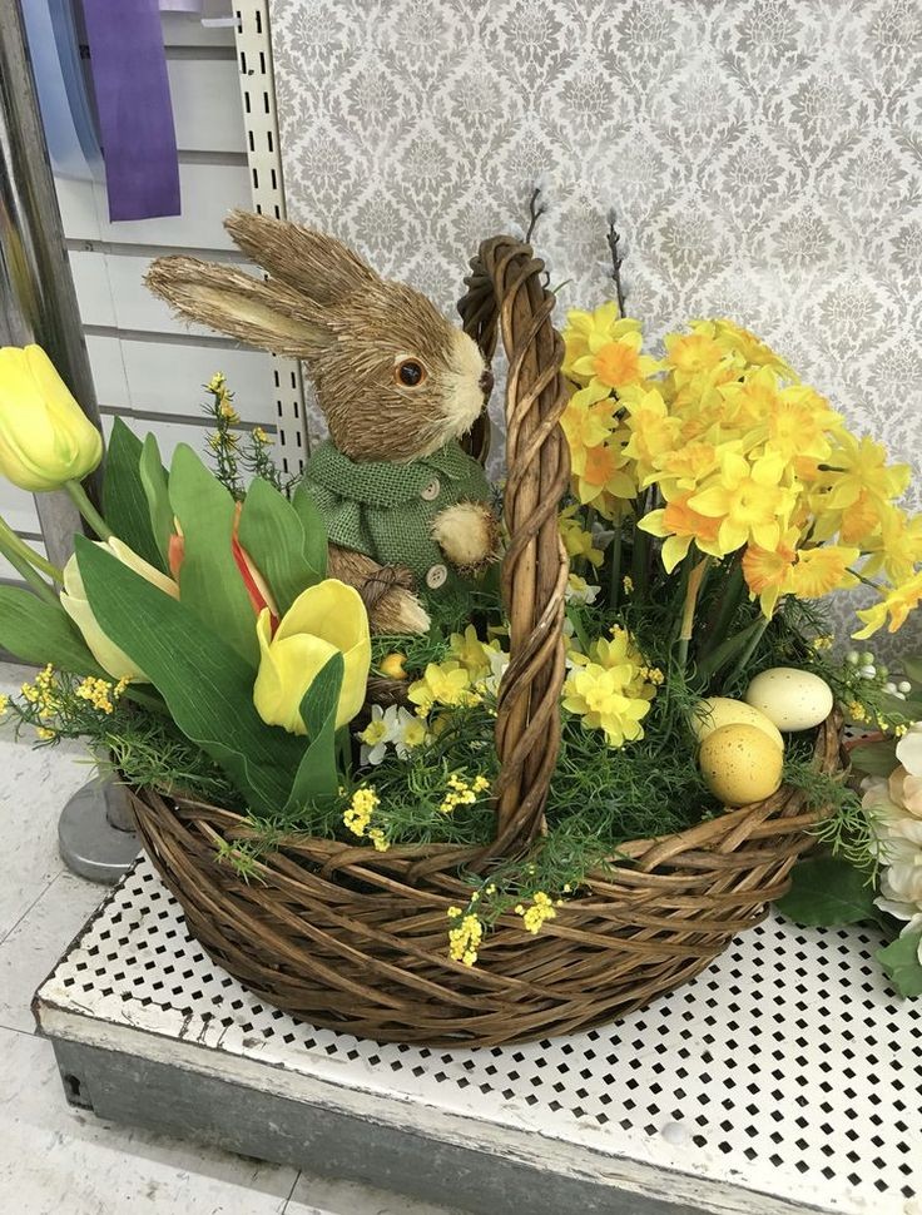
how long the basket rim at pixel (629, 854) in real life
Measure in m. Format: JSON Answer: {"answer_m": 0.385}
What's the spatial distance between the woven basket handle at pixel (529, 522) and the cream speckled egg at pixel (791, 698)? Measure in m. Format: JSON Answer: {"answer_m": 0.248}
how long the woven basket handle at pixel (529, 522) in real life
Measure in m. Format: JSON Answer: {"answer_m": 0.305}
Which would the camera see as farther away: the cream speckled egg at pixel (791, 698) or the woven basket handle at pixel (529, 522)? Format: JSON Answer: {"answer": "cream speckled egg"}
